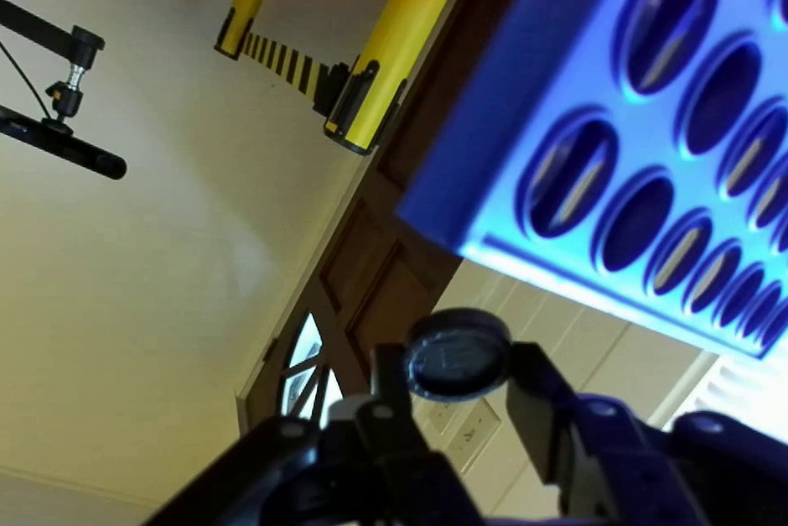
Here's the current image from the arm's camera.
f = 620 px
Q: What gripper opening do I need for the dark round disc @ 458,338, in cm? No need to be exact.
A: roughly 3 centimeters
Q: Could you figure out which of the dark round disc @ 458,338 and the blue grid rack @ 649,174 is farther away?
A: the dark round disc
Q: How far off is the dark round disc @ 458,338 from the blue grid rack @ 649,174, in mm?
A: roughly 59 millimeters
